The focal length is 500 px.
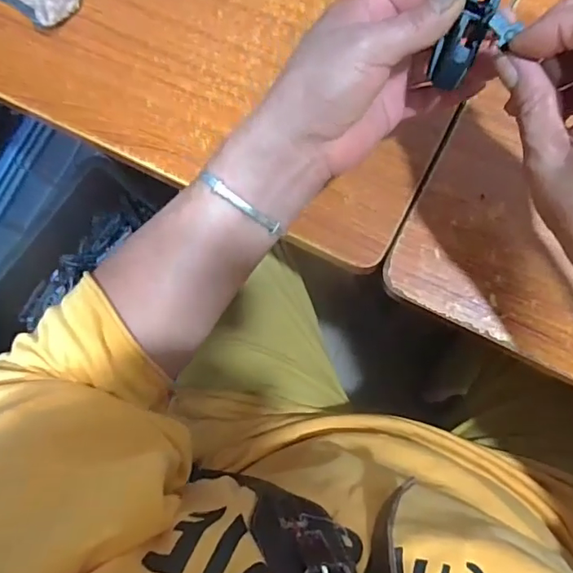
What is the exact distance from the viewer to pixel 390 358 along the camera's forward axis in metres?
0.864

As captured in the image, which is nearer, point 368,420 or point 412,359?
point 368,420

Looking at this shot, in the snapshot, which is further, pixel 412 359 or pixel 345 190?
pixel 412 359

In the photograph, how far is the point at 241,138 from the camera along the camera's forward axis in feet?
0.914

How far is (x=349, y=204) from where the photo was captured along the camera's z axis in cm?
38.3

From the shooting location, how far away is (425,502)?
11.58 inches

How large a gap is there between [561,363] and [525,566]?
15.2 centimetres

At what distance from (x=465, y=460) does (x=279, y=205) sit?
27.2cm

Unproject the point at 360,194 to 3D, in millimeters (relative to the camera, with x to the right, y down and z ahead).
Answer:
(57, -70, 383)

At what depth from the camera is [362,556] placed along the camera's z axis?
242 mm

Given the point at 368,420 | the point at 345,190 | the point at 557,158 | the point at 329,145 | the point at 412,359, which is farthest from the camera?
the point at 412,359

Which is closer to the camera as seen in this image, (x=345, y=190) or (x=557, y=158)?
(x=557, y=158)

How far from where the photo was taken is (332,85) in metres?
0.262

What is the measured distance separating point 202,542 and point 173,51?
376mm

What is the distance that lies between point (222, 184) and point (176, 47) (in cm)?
21.1

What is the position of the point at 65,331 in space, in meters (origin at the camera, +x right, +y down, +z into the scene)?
(-0.127, 0.027, 0.295)

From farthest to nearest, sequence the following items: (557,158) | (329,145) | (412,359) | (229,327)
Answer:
1. (412,359)
2. (229,327)
3. (329,145)
4. (557,158)

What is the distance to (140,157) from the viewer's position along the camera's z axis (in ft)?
1.359

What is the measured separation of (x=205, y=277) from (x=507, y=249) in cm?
21.9

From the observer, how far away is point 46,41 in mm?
441

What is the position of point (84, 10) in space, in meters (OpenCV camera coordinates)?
(-0.172, -0.235, 0.445)

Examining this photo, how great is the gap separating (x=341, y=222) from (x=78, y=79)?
0.255 metres

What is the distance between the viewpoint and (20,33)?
0.447 metres
